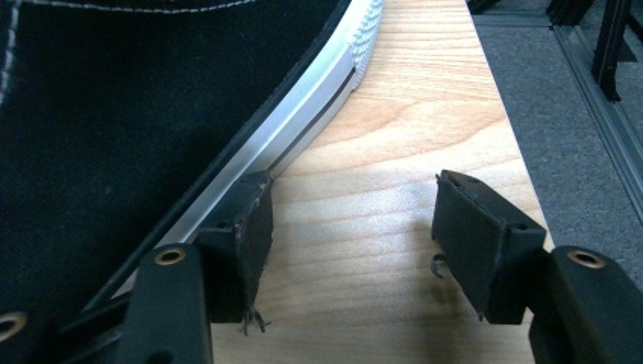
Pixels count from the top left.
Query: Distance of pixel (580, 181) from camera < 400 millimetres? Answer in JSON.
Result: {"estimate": false}
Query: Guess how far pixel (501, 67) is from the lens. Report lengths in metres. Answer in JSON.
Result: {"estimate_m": 1.026}
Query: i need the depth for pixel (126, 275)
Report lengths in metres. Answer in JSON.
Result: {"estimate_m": 0.090}
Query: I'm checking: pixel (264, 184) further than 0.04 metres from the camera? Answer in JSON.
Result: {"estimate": true}
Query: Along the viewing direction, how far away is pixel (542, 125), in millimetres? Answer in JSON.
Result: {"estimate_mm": 912}
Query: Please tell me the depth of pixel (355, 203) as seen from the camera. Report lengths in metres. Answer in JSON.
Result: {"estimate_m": 0.115}
